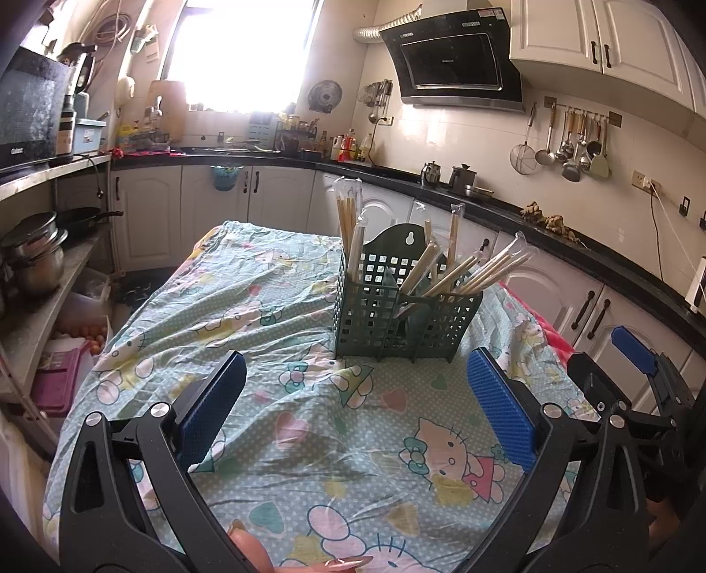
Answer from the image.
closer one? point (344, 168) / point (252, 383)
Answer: Point (252, 383).
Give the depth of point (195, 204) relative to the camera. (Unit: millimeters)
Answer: 1271 mm.
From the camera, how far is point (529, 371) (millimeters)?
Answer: 356 mm.
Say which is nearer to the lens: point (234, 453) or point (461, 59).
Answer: Point (234, 453).
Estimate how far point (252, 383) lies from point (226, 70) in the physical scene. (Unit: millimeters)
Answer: 2193 mm.
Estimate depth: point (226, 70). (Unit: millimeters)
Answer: 1405 mm.
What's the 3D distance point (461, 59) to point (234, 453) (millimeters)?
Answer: 1738 mm.
